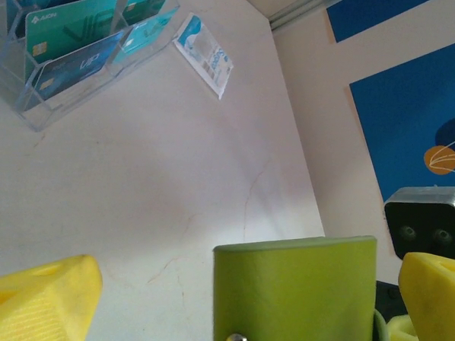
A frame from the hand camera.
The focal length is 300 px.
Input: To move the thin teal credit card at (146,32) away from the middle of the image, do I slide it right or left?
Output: Left
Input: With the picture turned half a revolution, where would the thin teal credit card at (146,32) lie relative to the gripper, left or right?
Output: Right
